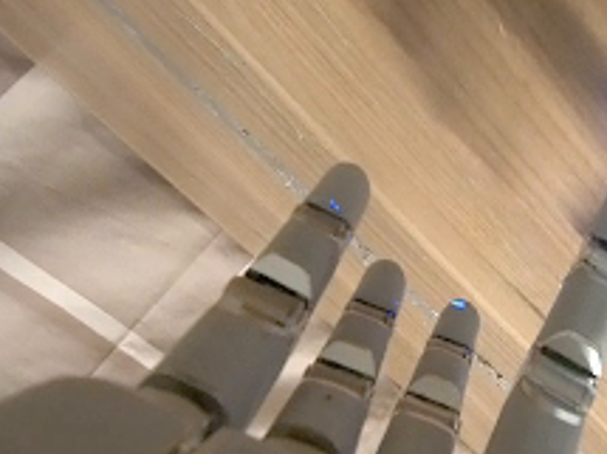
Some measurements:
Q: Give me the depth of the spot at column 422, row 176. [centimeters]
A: 27 cm
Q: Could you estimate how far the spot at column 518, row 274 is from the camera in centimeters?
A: 27 cm
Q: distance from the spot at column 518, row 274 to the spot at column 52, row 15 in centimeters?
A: 34 cm
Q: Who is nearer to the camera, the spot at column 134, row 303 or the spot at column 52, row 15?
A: The spot at column 52, row 15
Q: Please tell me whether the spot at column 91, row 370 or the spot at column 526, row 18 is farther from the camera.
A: The spot at column 91, row 370
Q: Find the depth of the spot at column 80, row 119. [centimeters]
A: 64 cm
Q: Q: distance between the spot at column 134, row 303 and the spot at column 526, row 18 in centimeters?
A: 52 cm
